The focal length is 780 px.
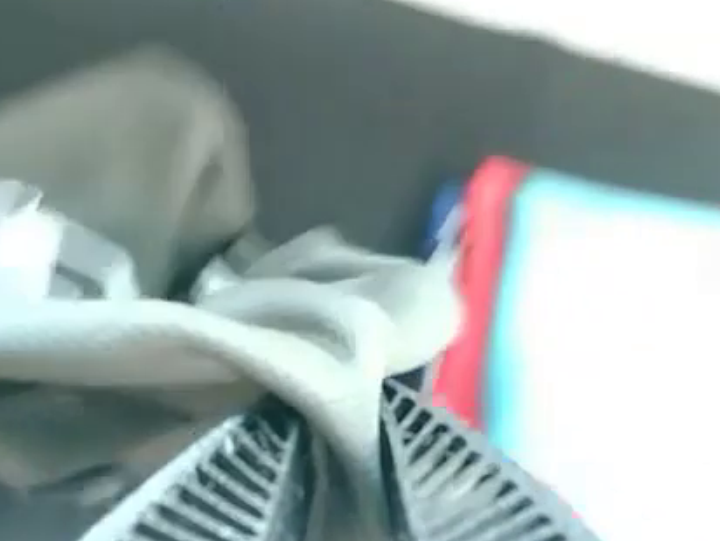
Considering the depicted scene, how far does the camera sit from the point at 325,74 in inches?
15.32

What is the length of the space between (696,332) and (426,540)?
25.9 cm

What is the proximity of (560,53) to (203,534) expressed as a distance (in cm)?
37.9

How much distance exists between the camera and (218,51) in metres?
0.385

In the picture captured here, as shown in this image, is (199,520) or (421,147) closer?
(199,520)

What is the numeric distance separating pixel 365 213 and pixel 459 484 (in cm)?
26.8

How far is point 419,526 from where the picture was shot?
3.79 inches

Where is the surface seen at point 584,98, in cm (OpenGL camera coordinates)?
(11.9, 9.1, -41.1)

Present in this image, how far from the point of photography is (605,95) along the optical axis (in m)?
0.414

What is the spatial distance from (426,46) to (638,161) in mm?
126

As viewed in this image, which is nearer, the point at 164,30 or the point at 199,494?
the point at 199,494

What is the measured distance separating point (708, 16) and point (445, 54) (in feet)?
0.565

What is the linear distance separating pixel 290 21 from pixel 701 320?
0.242m

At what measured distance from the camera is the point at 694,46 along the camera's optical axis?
0.445 meters

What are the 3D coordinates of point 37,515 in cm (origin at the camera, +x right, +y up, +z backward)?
(-11.5, -8.8, -29.4)

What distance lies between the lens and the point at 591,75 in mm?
417

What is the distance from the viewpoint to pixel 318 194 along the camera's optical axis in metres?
0.365

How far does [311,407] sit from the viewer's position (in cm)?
11.9

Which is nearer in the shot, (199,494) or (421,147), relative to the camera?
(199,494)

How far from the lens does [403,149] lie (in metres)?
0.382

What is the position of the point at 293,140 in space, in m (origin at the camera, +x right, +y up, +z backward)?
(-0.031, 0.061, -0.374)
